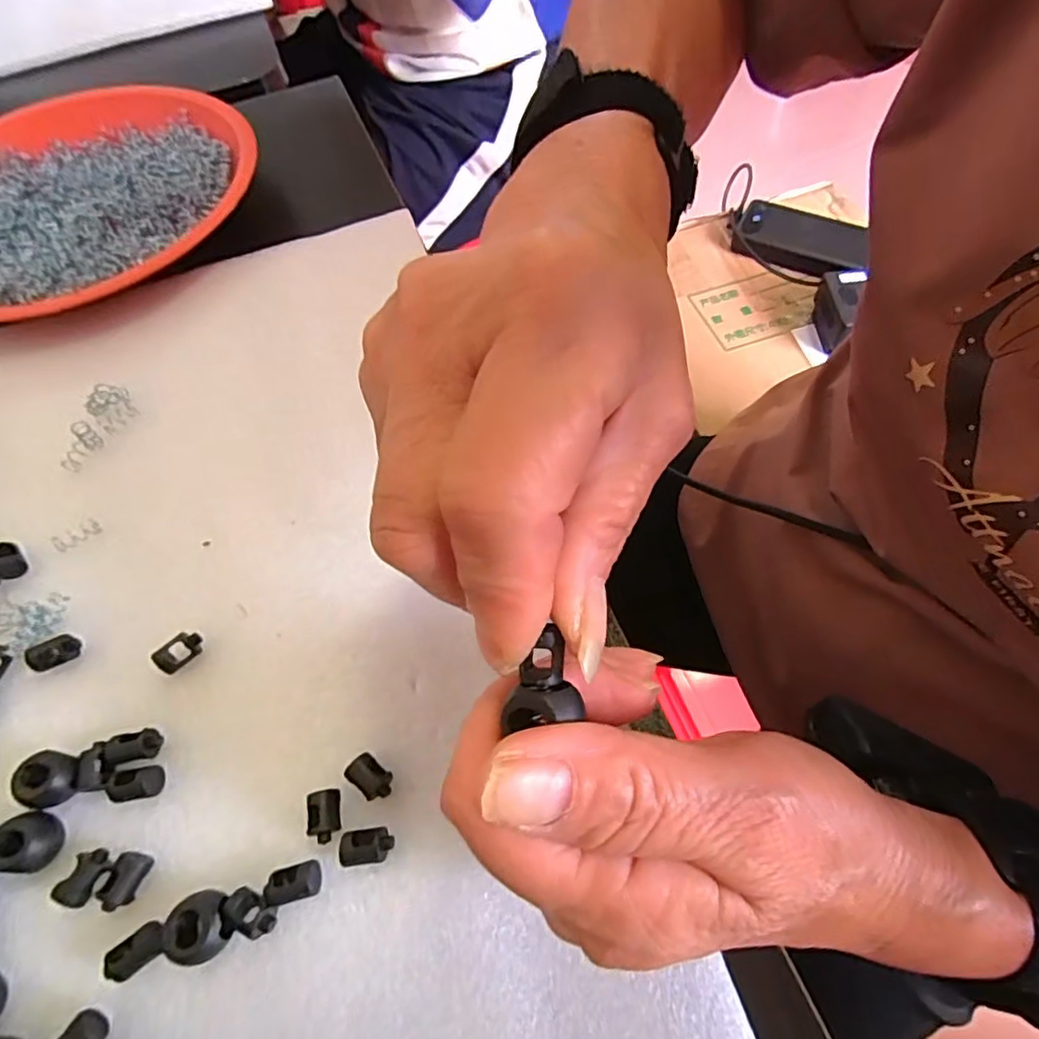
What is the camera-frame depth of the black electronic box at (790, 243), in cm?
68.4
